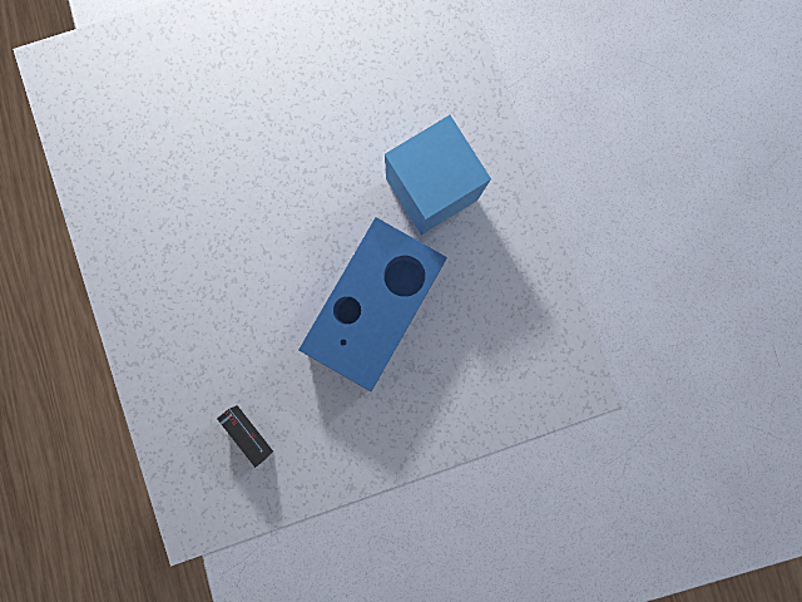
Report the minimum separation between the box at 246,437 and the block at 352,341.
0.075 m
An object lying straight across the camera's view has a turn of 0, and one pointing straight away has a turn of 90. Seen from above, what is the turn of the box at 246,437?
51 degrees
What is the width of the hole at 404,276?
0.033 m
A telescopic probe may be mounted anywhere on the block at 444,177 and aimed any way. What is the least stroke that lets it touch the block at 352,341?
0.012 m
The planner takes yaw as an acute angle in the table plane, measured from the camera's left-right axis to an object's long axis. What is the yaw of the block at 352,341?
60 degrees
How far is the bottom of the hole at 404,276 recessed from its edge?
0.028 m
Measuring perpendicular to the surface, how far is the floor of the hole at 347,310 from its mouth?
0.031 m
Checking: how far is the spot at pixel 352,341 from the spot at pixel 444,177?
0.145 m
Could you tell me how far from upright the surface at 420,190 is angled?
90 degrees
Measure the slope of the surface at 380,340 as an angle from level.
0 degrees
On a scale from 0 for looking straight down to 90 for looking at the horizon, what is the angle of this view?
3 degrees
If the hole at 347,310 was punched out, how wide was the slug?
0.022 m
